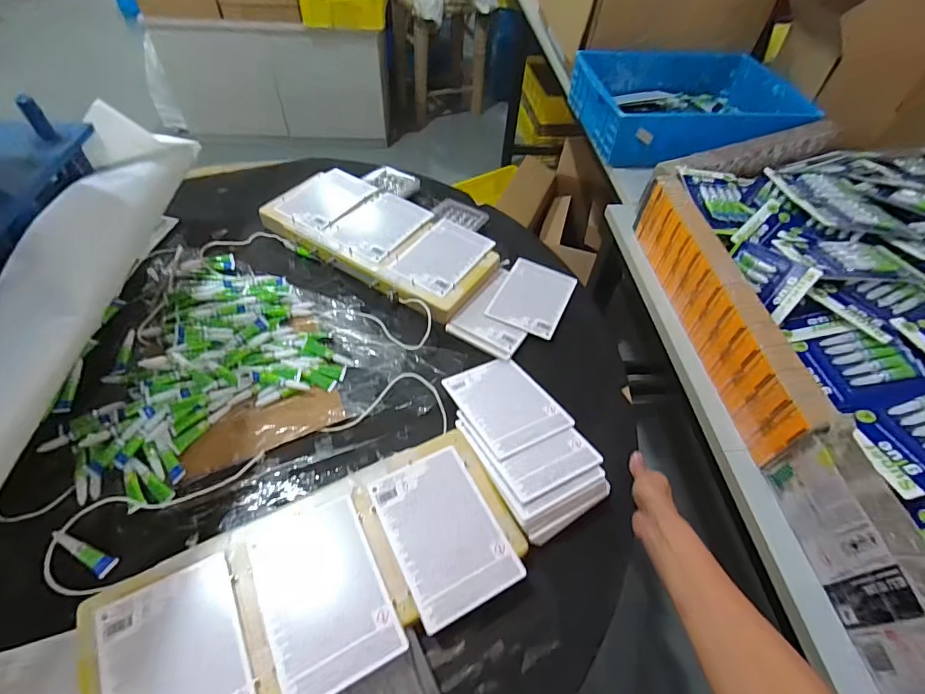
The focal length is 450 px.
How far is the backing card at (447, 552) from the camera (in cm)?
50.4
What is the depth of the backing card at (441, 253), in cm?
78.2
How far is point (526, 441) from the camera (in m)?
0.565
